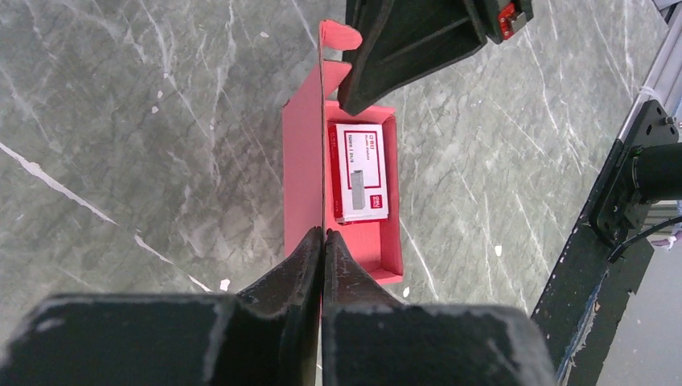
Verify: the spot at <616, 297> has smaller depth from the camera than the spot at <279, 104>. No
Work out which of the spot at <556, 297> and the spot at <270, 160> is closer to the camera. spot at <270, 160>
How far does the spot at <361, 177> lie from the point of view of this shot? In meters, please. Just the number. 0.251
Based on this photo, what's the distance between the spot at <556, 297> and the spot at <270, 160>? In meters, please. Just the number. 0.317
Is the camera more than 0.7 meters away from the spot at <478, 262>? No
